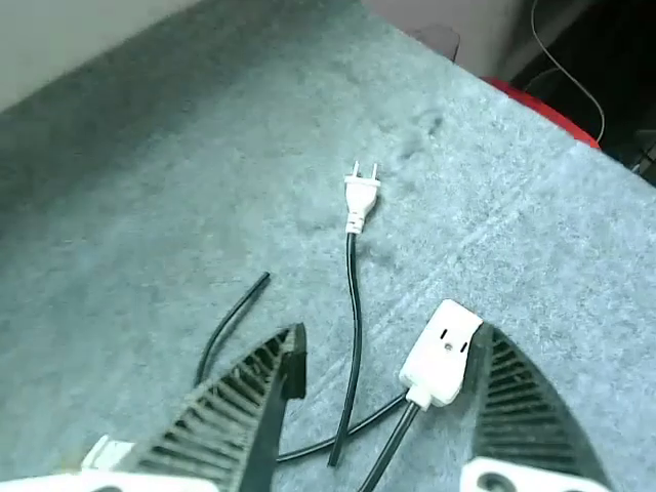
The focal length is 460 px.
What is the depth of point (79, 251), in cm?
27.0
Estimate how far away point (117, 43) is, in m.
0.347
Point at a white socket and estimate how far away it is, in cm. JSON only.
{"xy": [441, 355], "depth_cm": 24.5}
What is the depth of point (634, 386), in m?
0.271
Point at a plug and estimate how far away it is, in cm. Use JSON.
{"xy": [361, 192], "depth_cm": 30.4}
